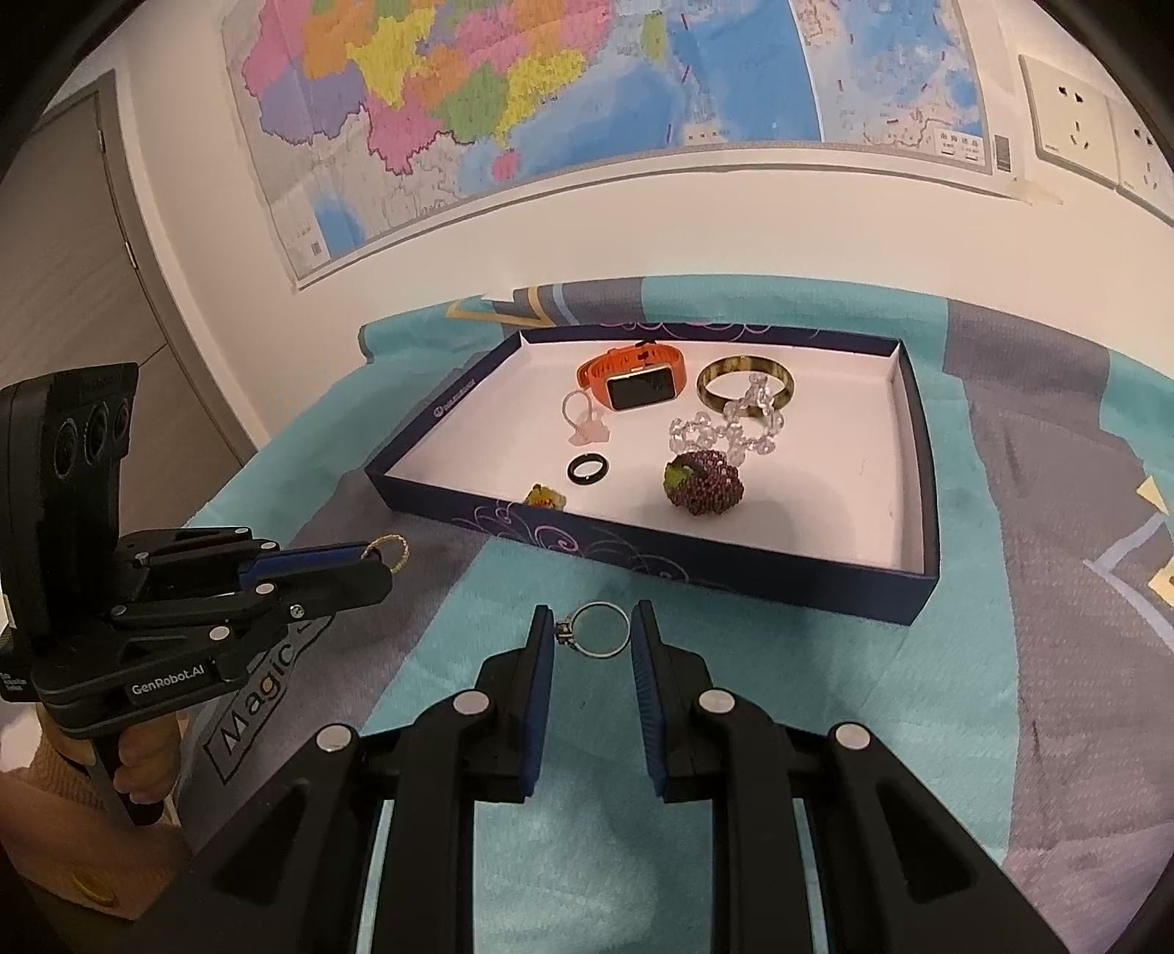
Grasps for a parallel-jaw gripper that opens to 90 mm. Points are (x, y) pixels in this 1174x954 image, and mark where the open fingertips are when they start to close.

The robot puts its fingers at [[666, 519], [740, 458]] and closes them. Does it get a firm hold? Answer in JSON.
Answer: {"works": false, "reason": "blocked"}

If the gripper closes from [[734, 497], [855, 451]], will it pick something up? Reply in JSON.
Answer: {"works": false, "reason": "finger_hits_object"}

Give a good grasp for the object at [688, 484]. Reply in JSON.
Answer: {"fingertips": [[643, 494], [764, 482]]}

